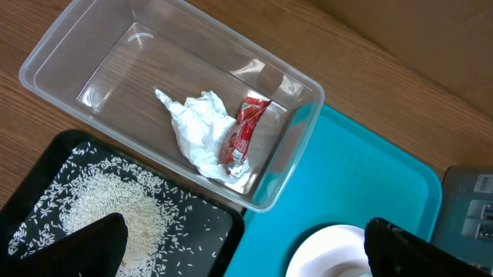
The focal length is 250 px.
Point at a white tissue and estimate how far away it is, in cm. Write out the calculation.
Position in the image: (202, 123)
Endpoints: (180, 149), (233, 125)
Size in the image = sqrt((233 - 180)**2 + (149 - 125)**2) = 58 px
Physical size ~ 8.3 cm
Depth = focal length * physical size / size in the image = 250 * 8.3 / 58 = 35.8 cm
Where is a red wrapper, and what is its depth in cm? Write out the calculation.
Position in the image: (254, 106)
Endpoints: (231, 129), (250, 137)
Size in the image = sqrt((250 - 231)**2 + (137 - 129)**2) = 21 px
Physical size ~ 3.0 cm
Depth = focal length * physical size / size in the image = 250 * 3.0 / 21 = 35.7 cm
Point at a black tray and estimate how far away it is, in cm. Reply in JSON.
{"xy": [16, 211], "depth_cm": 31.5}
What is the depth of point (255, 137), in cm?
40.1
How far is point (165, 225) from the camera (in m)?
0.35
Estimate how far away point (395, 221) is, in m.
0.43
